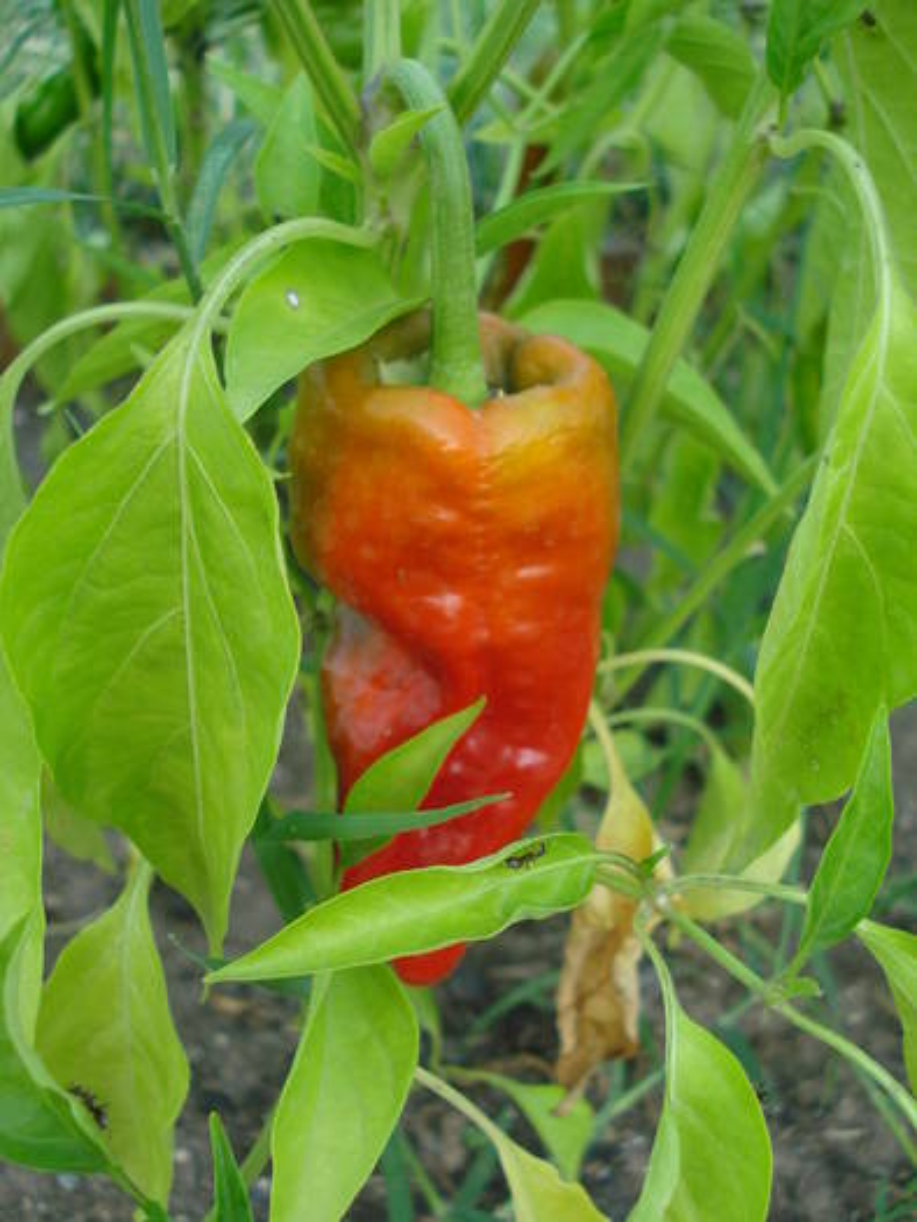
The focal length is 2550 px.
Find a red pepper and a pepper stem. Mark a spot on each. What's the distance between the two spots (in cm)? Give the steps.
Red pepper: at (459, 578), depth ≈ 50.5 cm
Pepper stem: at (448, 240), depth ≈ 48.4 cm
Offset in the image plane ≈ 6.4 cm
Depth offset = 50.5 - 48.4 = 2.1 cm
Distance = sqrt(offset in the image plane^2 + depth offset^2) = sqrt(6.4^2 + 2.1^2) = 6.7 cm
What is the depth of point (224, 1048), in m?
0.68
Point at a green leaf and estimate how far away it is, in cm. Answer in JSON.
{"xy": [422, 913], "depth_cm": 44.2}
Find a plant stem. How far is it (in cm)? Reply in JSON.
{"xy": [697, 266], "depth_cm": 51.3}
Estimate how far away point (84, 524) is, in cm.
44.8
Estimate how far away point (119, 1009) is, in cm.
53.2
